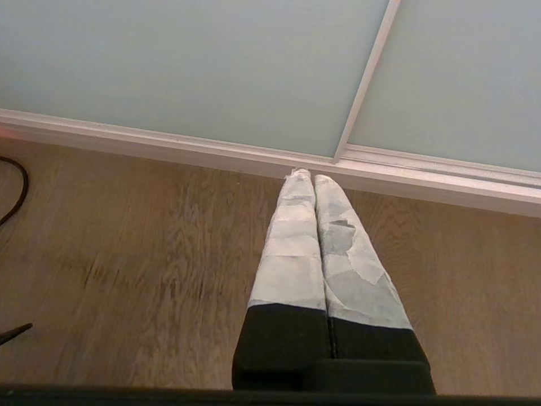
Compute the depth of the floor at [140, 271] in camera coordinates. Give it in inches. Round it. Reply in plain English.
I'd say 28 inches.

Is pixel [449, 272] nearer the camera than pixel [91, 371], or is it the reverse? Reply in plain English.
Should be pixel [91, 371].

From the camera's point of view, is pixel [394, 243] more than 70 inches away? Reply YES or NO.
NO

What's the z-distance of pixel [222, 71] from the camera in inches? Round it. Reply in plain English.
It's 23 inches away.

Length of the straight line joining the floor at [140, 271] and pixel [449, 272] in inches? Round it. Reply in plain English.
Roughly 25 inches.

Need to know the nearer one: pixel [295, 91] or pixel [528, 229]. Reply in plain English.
Pixel [295, 91] is closest.

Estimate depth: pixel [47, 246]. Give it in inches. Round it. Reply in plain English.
29 inches or so.

